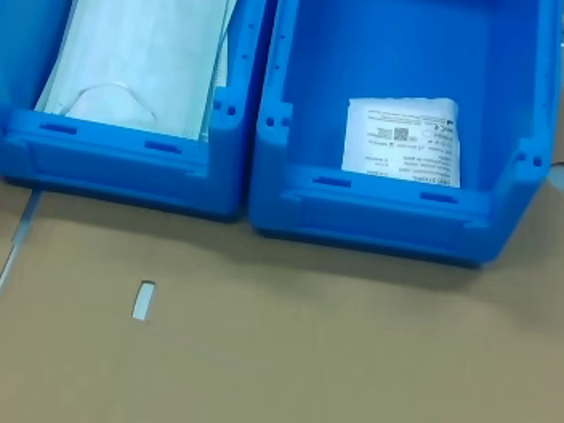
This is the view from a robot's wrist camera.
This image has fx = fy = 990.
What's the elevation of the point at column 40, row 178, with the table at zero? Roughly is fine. 2 cm
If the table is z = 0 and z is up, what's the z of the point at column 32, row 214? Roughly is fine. 0 cm
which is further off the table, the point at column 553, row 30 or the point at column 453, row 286 The point at column 553, row 30
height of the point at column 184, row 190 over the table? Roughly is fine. 3 cm
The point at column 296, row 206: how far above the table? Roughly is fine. 5 cm
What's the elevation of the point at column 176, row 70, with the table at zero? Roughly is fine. 3 cm
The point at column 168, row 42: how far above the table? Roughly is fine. 4 cm
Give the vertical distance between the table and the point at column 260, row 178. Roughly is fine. 7 cm
